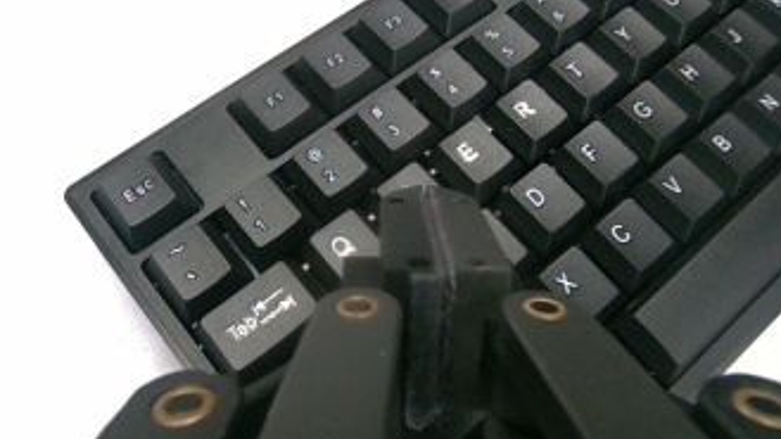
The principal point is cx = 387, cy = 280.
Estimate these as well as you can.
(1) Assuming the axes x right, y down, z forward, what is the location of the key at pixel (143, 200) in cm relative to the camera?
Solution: [-5.4, -1.8, 11.4]
